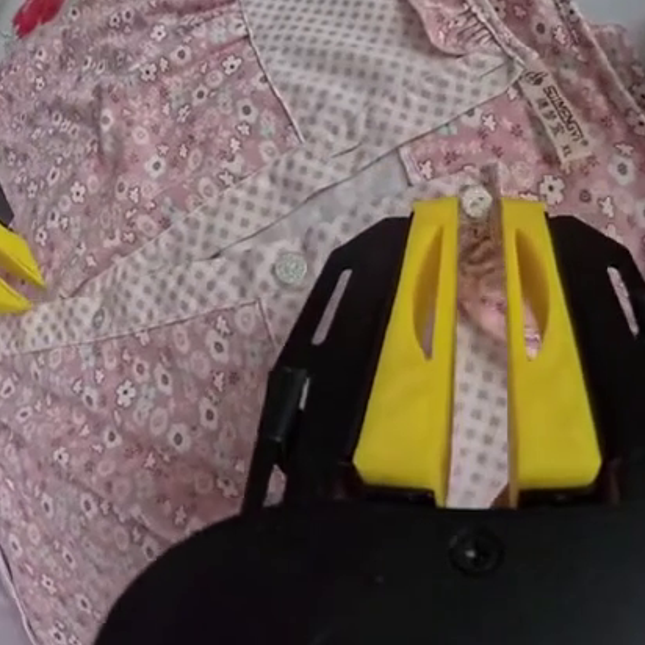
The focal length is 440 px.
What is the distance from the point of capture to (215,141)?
0.235 metres

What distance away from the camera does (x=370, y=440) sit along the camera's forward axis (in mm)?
71

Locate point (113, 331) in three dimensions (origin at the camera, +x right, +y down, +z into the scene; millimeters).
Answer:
(-124, 10, 255)

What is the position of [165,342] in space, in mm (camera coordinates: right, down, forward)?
(-86, 13, 243)

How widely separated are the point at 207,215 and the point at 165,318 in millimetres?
60

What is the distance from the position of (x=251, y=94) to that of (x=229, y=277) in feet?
0.341

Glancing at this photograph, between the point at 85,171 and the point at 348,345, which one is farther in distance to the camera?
the point at 85,171

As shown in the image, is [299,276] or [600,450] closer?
[600,450]

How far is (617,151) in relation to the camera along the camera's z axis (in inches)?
6.23

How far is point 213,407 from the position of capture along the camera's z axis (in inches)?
9.15

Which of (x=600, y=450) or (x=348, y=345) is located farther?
(x=348, y=345)

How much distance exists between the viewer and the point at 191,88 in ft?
0.808

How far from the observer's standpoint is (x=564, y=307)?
0.247 ft

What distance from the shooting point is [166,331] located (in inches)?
9.52

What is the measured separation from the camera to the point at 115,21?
28.4 centimetres

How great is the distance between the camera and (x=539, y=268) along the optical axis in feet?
0.276

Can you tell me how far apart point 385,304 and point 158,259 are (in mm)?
190

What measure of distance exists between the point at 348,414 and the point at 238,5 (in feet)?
0.928

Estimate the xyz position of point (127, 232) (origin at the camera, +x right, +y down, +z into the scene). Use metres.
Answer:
(-0.118, -0.047, 0.253)

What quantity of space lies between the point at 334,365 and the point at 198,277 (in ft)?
0.553

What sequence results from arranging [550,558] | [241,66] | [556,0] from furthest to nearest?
1. [241,66]
2. [556,0]
3. [550,558]

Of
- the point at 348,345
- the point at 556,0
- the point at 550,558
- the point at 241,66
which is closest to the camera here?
the point at 550,558

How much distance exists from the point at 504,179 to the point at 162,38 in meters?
0.253
